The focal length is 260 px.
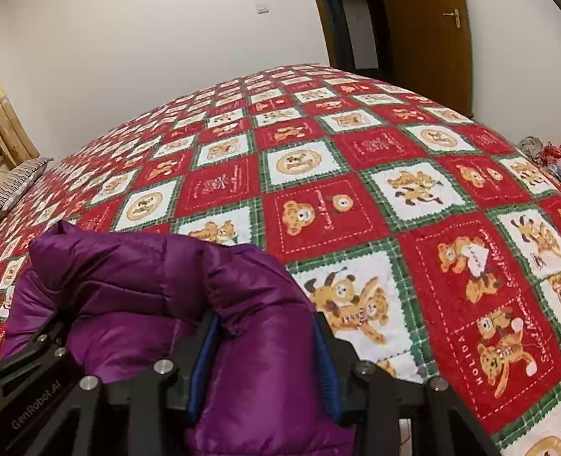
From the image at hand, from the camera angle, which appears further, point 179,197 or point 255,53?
point 255,53

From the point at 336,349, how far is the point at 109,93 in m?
2.235

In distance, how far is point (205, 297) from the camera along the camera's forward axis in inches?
4.19

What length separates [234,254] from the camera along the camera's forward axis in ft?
0.378

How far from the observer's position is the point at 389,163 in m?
0.246

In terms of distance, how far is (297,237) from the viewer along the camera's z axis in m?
0.197

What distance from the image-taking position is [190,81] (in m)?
1.652

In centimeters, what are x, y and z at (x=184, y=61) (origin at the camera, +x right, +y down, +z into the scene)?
(-67.7, -126.9, 154.6)

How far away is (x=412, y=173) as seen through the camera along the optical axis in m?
0.228

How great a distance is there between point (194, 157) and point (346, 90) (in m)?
0.355

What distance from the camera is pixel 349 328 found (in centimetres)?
13.3

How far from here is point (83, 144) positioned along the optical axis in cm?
162.6

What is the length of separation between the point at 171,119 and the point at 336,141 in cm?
54.6

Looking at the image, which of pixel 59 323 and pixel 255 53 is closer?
pixel 59 323

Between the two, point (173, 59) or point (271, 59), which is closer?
point (173, 59)

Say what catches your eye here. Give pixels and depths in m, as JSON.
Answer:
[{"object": "bedspread", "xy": [353, 156], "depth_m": 0.270}, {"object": "jacket", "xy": [135, 273], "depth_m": 0.102}]

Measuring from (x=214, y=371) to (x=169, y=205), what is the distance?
0.234m

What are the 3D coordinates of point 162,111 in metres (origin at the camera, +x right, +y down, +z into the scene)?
(-0.438, -0.457, 0.840)
